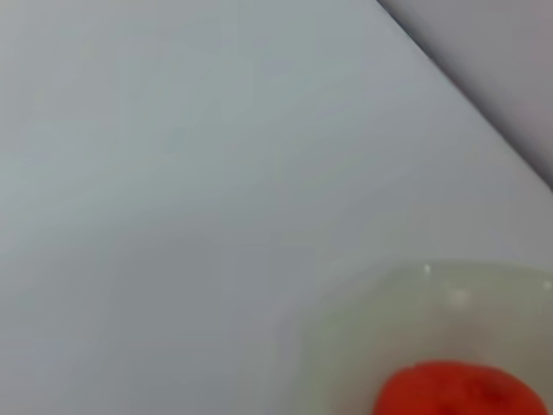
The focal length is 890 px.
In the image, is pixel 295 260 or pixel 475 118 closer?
pixel 295 260

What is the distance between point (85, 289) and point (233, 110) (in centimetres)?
18.5

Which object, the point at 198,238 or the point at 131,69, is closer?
the point at 198,238

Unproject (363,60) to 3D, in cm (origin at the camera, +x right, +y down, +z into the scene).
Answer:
(6.6, -11.2, 68.7)

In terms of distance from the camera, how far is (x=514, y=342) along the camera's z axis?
0.485m

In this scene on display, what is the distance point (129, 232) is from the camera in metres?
0.549

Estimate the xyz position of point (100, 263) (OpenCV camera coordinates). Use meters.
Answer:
(-0.106, 0.034, 0.530)

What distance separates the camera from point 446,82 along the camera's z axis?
26.62 inches

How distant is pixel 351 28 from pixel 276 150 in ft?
0.513

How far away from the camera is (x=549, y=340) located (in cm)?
48.2

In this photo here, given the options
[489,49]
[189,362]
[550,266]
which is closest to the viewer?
[189,362]

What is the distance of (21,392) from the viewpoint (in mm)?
468

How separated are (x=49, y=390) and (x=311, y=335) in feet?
0.472

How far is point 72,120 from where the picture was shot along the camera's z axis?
61.1cm

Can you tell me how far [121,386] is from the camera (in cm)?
47.5

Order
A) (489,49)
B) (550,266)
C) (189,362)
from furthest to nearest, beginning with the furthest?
(489,49) > (550,266) > (189,362)

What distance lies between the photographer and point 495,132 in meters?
0.642

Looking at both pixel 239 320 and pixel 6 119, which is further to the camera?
pixel 6 119

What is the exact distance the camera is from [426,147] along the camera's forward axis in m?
0.626

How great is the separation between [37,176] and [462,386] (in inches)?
12.08

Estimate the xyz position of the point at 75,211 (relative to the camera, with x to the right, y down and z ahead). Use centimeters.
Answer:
(-12.7, 0.3, 55.6)

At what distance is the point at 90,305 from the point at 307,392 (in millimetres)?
135

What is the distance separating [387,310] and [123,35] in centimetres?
33.4
